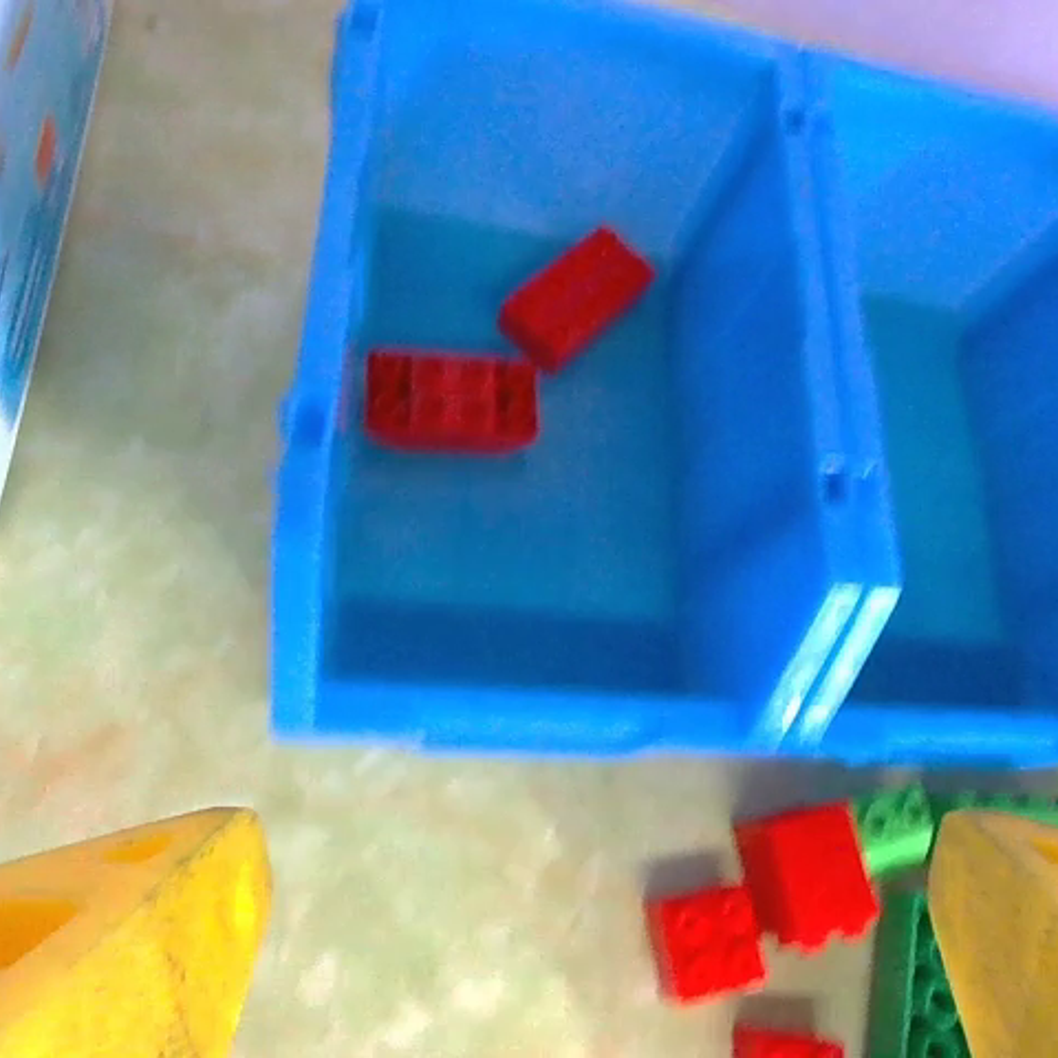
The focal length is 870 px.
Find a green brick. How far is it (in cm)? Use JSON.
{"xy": [893, 816], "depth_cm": 30.2}
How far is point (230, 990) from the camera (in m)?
0.085
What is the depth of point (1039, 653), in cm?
35.6
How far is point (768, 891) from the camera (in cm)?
29.1
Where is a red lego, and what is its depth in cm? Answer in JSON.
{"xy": [567, 307], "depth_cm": 34.9}
